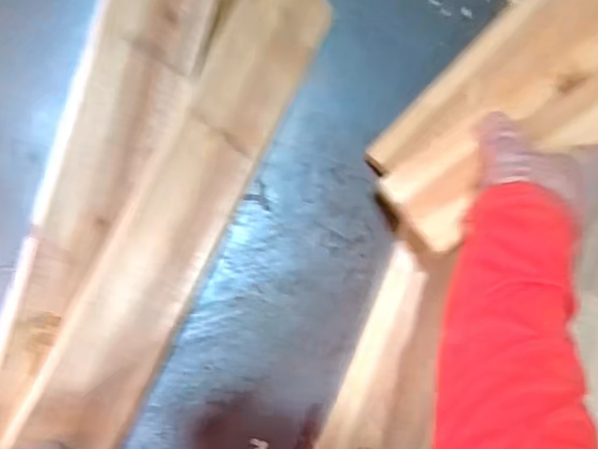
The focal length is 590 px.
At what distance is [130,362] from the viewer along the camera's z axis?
0.42 meters

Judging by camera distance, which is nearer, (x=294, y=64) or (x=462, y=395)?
(x=462, y=395)

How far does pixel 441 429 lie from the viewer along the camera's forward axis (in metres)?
0.34

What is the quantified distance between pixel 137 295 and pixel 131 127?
0.12 m

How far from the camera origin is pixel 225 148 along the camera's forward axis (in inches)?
18.08

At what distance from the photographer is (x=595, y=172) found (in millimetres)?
442

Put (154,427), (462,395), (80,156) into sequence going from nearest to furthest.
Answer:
(462,395), (80,156), (154,427)

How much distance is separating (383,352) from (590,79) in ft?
0.87

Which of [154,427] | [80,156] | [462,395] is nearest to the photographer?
[462,395]

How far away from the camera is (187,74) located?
44.1cm

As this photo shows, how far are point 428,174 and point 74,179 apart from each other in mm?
273

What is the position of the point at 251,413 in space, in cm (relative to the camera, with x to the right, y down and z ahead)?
(-4.0, 16.0, 48.7)

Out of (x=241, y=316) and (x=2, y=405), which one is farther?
(x=241, y=316)

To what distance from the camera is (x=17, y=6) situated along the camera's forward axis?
52.1 cm

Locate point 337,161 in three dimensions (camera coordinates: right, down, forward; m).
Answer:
(0.033, -0.053, 0.523)

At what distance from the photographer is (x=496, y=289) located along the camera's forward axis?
1.242 feet

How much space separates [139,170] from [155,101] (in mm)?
50

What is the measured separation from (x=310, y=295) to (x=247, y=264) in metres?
0.06

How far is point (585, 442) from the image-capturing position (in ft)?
1.03

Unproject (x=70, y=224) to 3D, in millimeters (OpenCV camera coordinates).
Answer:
(-156, 0, 393)

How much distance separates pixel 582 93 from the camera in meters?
0.48

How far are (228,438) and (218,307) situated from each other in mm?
110

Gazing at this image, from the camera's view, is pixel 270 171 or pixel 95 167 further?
pixel 270 171
